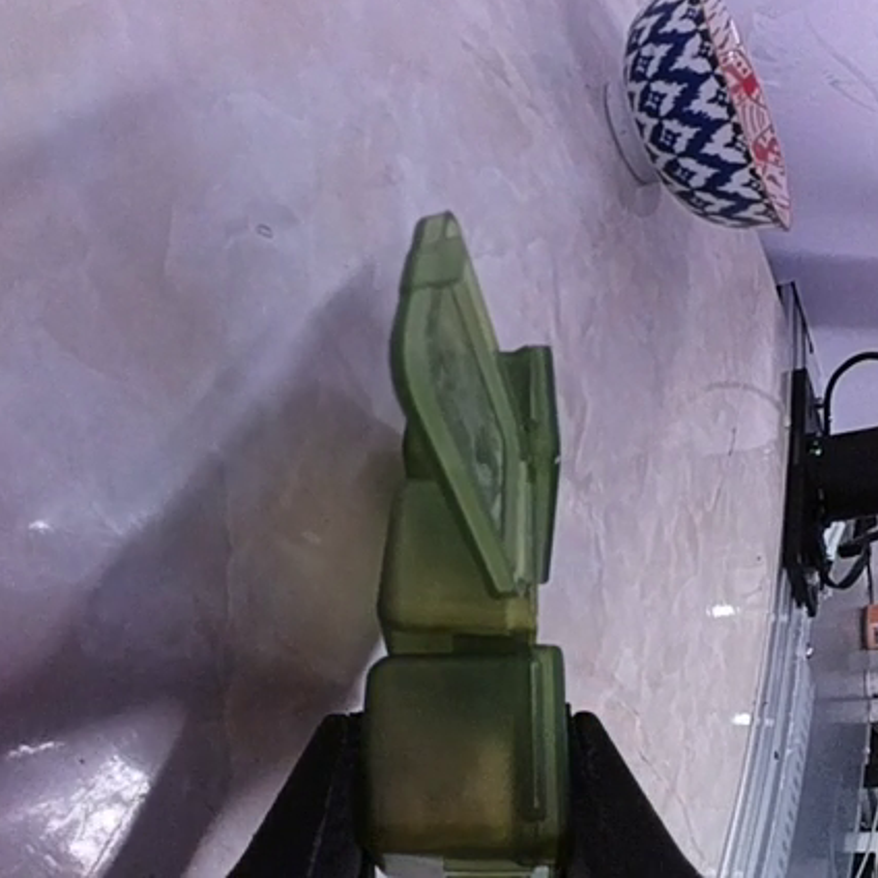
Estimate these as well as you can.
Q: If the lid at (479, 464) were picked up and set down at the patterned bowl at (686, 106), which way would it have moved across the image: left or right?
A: right
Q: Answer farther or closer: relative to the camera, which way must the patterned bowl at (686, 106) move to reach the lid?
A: closer
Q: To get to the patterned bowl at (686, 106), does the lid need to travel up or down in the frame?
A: up
